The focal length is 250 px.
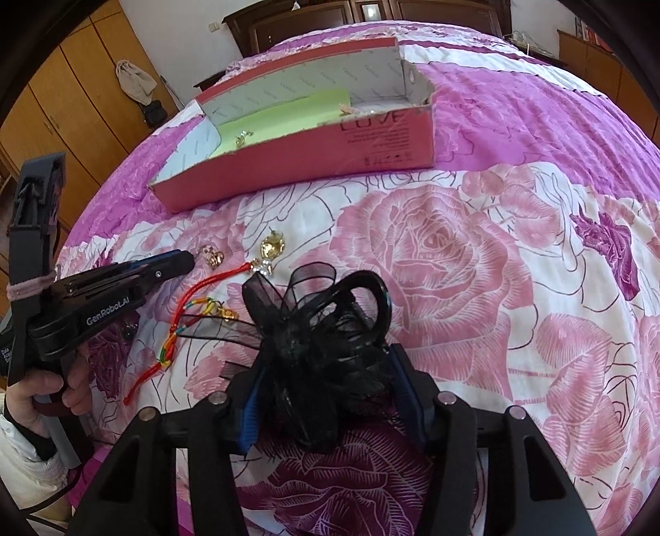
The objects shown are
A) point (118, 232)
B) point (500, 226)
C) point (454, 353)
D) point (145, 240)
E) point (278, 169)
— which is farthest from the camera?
point (118, 232)

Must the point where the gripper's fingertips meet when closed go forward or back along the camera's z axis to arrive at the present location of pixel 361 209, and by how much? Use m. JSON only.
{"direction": "forward", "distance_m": 0.028}

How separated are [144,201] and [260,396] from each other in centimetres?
35.2

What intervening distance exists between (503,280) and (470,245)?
0.028 m

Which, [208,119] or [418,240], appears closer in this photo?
[418,240]

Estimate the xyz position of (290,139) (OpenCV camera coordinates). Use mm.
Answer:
(-27, -100, 150)

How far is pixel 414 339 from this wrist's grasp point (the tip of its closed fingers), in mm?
45

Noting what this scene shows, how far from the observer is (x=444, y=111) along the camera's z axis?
19.5cm

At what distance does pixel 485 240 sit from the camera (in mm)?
118

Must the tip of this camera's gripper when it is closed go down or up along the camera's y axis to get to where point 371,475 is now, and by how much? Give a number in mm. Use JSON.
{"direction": "down", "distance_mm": 40}

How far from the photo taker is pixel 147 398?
121mm

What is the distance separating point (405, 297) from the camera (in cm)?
11.5

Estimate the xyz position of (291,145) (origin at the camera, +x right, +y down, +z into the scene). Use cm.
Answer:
(-2.7, -9.8, 15.5)

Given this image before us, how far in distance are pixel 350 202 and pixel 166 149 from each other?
411mm

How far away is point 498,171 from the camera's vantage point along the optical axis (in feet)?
0.449

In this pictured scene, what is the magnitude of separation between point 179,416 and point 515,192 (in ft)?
0.684

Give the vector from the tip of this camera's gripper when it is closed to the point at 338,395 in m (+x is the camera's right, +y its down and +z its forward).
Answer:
(0.002, 0.004, -0.042)

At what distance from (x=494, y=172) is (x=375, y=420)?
174 millimetres

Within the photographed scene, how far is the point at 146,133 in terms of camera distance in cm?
141.9

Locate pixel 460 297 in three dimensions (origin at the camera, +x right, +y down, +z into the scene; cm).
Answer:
(6.0, 0.5, 10.6)

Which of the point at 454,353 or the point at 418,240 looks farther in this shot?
the point at 418,240

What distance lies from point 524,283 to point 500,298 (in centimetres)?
1.8

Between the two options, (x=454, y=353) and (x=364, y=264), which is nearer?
(x=454, y=353)

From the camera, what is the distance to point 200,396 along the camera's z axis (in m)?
0.117

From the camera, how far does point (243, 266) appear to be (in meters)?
0.158

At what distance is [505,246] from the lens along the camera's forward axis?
4.37 inches

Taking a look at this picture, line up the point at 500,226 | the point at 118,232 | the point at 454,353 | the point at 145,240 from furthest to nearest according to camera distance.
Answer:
1. the point at 118,232
2. the point at 145,240
3. the point at 500,226
4. the point at 454,353
